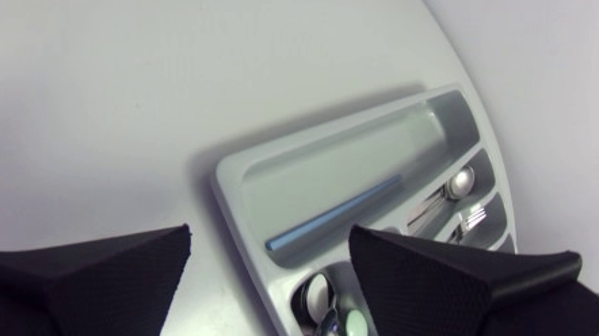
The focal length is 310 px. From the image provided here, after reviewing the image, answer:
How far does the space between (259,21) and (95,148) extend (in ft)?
0.643

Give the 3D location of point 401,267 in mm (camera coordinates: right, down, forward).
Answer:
(28, 27, 77)

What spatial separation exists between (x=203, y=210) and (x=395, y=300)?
0.500 ft

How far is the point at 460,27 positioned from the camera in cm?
55.8

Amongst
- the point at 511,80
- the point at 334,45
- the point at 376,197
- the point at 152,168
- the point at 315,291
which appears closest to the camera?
the point at 152,168

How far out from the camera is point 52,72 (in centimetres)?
15.7

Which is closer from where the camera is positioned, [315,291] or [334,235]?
[315,291]

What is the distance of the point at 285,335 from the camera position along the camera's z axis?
17.6 cm

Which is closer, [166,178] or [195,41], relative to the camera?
[166,178]

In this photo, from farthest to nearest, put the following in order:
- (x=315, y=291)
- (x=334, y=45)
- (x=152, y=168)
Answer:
(x=334, y=45) > (x=315, y=291) > (x=152, y=168)

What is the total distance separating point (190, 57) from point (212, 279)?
169 millimetres

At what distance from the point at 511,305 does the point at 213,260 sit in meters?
0.184

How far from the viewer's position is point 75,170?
0.514ft

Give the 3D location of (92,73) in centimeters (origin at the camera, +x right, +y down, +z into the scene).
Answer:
(-14.6, -6.6, 17.6)

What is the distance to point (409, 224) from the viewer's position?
1.017ft

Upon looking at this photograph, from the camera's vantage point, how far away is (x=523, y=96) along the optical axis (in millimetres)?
519

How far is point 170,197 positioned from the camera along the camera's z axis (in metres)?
0.189

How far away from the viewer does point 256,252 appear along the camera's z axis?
7.04 inches

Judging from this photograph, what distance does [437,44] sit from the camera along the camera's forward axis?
0.521 meters

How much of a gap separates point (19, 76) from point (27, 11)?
6.4 cm

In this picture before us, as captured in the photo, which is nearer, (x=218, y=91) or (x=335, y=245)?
(x=335, y=245)

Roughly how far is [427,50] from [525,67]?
0.815 feet

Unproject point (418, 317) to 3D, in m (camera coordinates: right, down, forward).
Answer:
(0.030, 0.037, 0.066)
